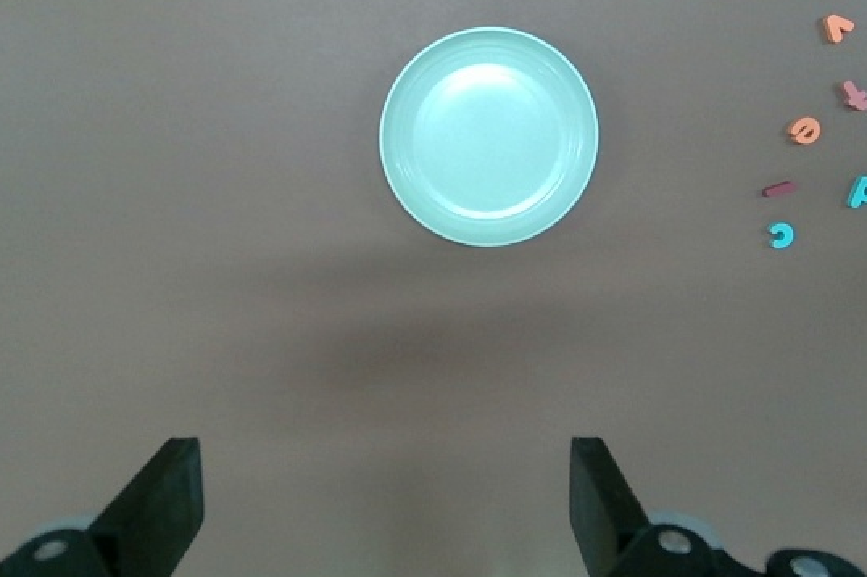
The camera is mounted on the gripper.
**the green plate at [489, 126] how wide
[a] 19.7 centimeters [b] 9.4 centimeters**
a

